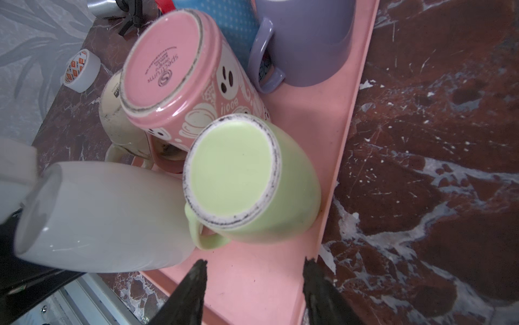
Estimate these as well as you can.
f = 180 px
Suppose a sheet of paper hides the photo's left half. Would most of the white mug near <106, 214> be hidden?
yes
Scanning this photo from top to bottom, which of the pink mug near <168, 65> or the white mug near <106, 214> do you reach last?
the white mug
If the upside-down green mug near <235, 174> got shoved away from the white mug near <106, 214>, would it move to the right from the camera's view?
yes
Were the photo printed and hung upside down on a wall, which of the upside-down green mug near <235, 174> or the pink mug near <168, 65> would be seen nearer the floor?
the pink mug
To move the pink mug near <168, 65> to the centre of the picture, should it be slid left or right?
right
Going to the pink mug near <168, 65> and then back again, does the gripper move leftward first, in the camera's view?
yes
